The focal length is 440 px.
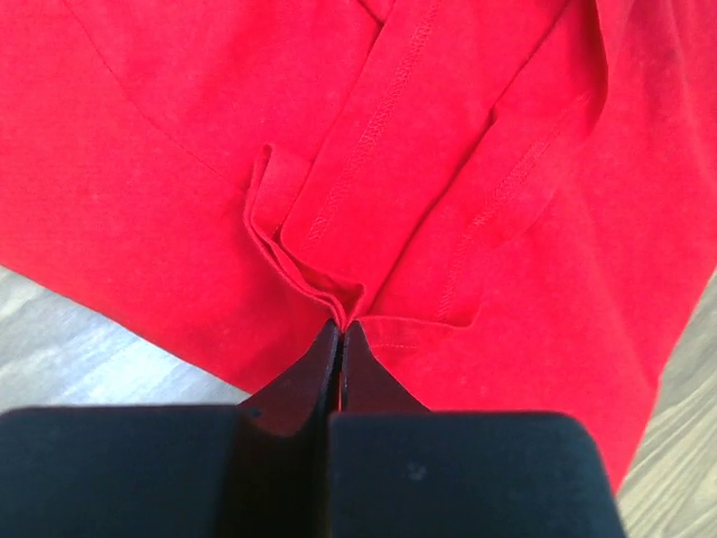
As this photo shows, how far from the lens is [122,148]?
0.163 m

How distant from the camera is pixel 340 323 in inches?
6.53

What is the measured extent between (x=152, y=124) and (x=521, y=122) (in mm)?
148

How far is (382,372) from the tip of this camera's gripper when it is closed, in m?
0.053

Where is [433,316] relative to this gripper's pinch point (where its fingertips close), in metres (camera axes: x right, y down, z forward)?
(0.036, -0.001, 0.033)

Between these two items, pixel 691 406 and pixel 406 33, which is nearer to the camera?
pixel 406 33

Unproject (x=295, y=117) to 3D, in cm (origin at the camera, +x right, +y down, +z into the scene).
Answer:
(-2.7, -6.3, 17.7)

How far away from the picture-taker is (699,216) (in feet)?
0.697

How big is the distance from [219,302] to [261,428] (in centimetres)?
13.8

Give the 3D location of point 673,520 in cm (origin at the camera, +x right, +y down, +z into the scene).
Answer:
(17.0, 13.4, 23.6)

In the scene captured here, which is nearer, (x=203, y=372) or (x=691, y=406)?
(x=203, y=372)

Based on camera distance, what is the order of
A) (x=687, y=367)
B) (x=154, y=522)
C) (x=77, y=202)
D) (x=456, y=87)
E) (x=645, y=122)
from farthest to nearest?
(x=687, y=367)
(x=645, y=122)
(x=456, y=87)
(x=77, y=202)
(x=154, y=522)

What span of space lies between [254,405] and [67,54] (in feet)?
0.521

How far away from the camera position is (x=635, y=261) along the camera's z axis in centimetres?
20.7

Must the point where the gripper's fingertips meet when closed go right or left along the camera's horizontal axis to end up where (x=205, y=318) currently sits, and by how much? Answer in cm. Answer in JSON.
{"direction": "left", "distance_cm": 5.5}

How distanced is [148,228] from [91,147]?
3.6 centimetres

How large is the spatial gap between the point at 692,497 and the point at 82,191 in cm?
33.3

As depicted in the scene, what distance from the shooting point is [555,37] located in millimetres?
189

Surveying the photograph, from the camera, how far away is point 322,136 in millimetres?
178

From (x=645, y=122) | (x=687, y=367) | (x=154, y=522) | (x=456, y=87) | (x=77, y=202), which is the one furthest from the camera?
(x=687, y=367)

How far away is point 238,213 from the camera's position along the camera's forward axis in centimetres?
17.0

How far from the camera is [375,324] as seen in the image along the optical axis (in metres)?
0.178

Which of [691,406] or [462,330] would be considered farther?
[691,406]

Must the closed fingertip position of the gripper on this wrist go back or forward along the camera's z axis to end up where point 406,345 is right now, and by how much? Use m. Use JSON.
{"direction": "forward", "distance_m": 0.035}

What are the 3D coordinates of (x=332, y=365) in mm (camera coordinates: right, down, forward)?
(-7, 22, 103)

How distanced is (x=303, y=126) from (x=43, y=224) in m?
0.104

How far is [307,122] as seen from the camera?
0.177 m
